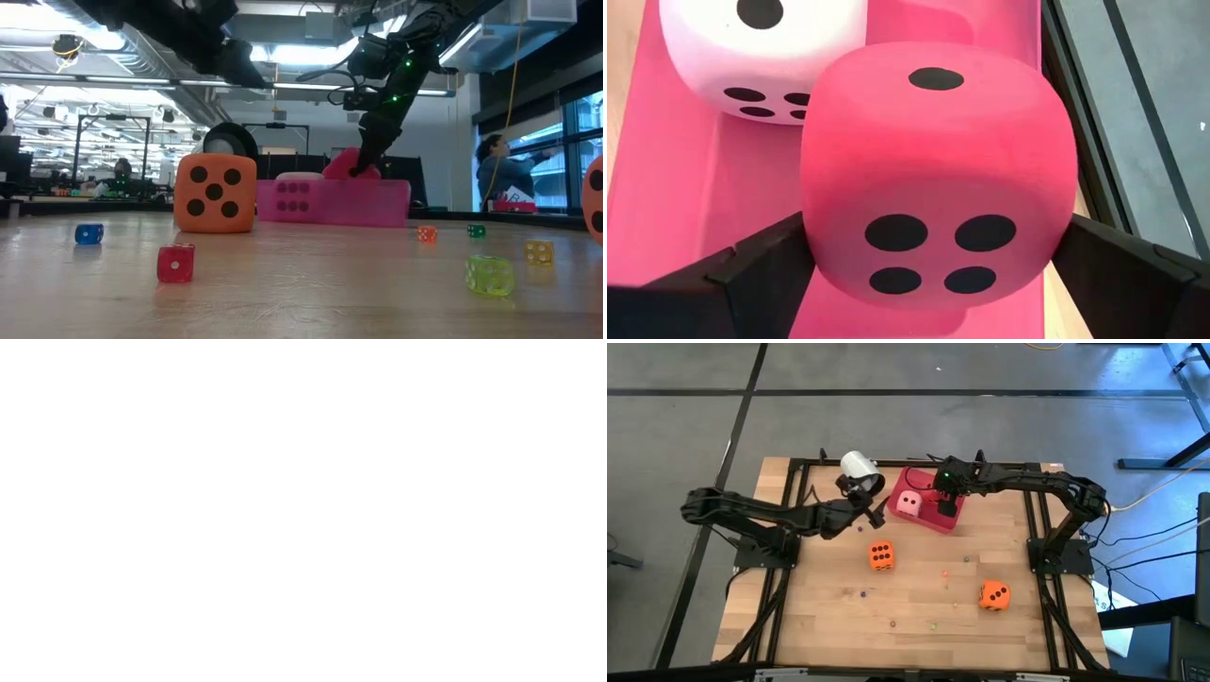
> Check whether the red die seen at [809, 226] sits less than 30mm away from the jaw tips.
No.
